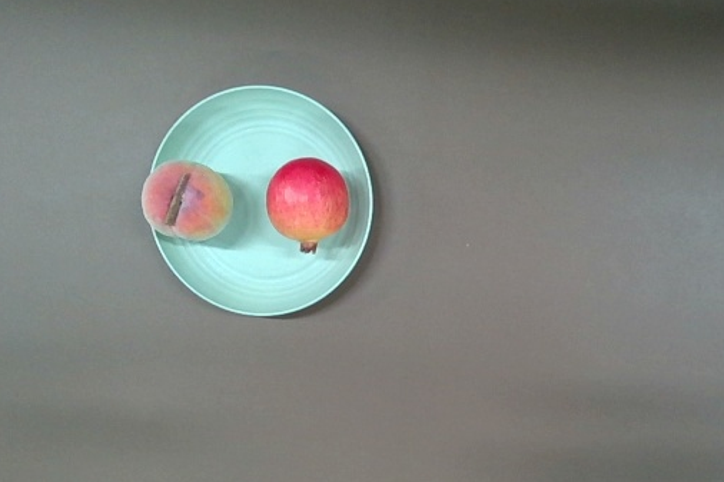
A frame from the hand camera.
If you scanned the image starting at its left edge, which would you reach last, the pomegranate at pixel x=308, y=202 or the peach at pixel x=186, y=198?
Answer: The pomegranate.
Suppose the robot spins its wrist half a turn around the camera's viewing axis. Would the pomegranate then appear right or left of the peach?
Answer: Left.
